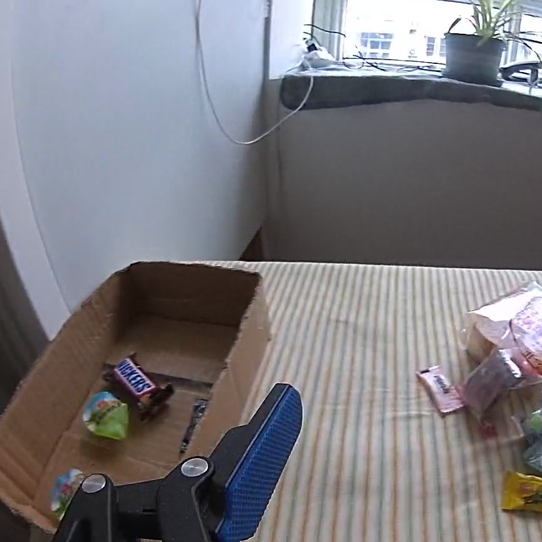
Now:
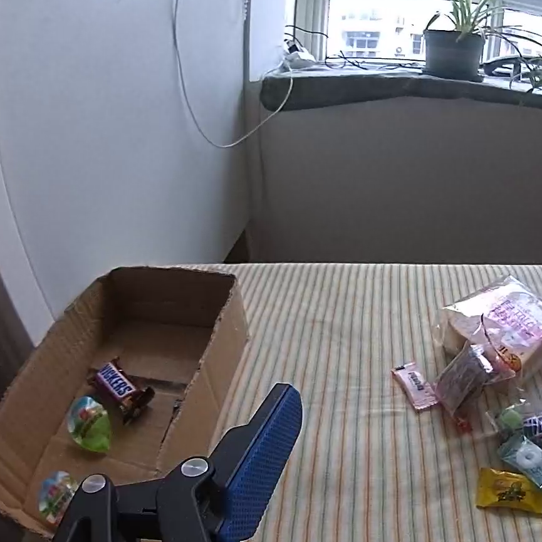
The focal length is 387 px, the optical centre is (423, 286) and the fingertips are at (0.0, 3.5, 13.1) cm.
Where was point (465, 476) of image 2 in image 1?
[491, 479]
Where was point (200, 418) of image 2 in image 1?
[223, 418]
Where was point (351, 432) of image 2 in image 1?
[377, 434]
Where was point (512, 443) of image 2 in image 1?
[537, 447]
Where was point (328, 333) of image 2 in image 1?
[352, 334]
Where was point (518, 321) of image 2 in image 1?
out of view
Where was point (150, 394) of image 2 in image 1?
[169, 391]
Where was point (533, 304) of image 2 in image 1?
out of view
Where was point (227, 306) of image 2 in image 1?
[253, 305]
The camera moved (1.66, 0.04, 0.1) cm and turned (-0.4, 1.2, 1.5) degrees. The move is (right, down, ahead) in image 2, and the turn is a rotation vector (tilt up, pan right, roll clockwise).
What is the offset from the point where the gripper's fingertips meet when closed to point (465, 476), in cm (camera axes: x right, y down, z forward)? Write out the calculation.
Match in image 1: (491, 479)
Lens distortion: too large to triangulate
Depth ≈ 23.9 cm
Right of the camera ≈ 2.8 cm
Down from the camera ≈ 12.9 cm
Offset = (right, down, depth) - fingertips = (2.8, 12.9, 23.9) - (0.0, 3.5, 13.1) = (2.8, 9.4, 10.8) cm
Between the fingers? no
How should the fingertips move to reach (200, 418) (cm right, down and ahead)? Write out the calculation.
Match in image 1: (223, 418)
Lens distortion: too large to triangulate
Depth ≈ 21.7 cm
Right of the camera ≈ -14.9 cm
Down from the camera ≈ 8.9 cm
Offset = (right, down, depth) - fingertips = (-14.9, 8.9, 21.7) - (0.0, 3.5, 13.1) = (-14.9, 5.4, 8.6) cm
Between the fingers? no
